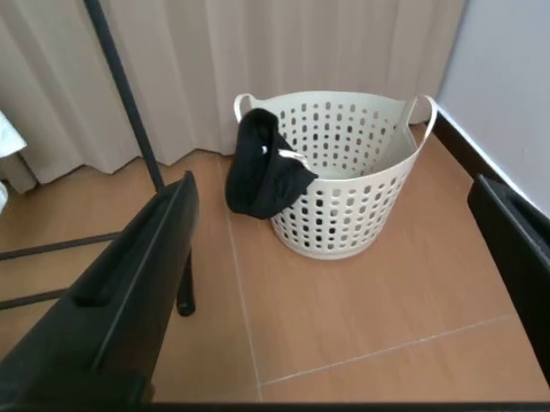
Query: Which is closest to the camera between pixel (x=331, y=79) and pixel (x=303, y=295)?
Result: pixel (x=303, y=295)
Query: which of pixel (x=73, y=243) and pixel (x=307, y=327) does the camera see from farther away
Result: pixel (x=73, y=243)
Query: how far apart pixel (x=303, y=295) and pixel (x=520, y=167)
(in centimeters)
Result: 73 cm
Query: Quick one: depth of pixel (x=279, y=60) in centimeters?
Result: 112 cm
Query: Give the depth of pixel (x=70, y=97) relative to the camera. (in centimeters)
Result: 106 cm
